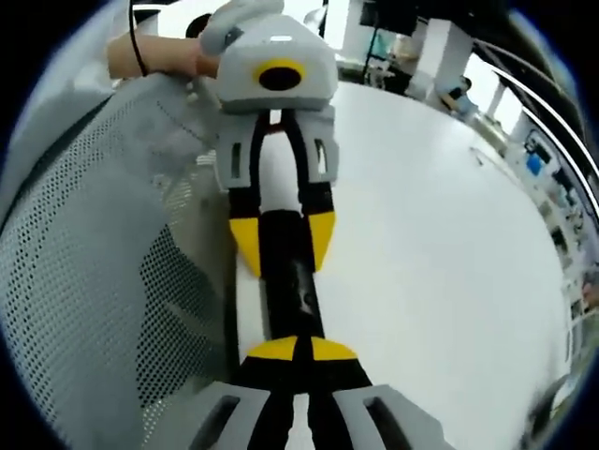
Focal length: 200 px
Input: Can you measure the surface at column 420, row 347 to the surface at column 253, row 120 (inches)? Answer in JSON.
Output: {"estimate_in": 9.0}
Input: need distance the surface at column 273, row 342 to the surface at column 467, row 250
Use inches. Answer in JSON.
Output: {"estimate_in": 10.2}
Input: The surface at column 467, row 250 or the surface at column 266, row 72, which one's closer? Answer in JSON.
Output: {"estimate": "surface at column 266, row 72"}
